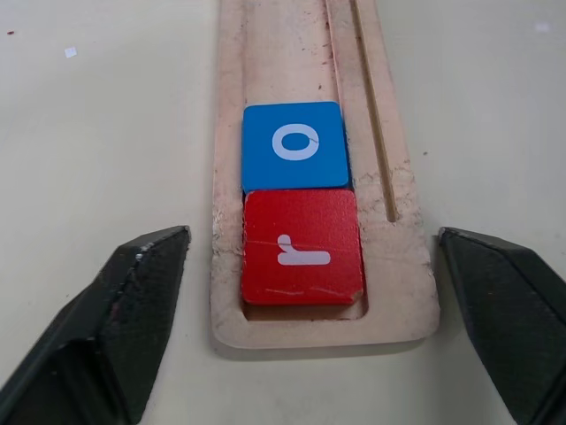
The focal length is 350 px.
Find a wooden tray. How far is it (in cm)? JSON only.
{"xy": [289, 50], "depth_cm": 12.5}
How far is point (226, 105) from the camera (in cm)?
11.6
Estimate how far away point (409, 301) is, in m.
0.089
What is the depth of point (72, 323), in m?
0.060
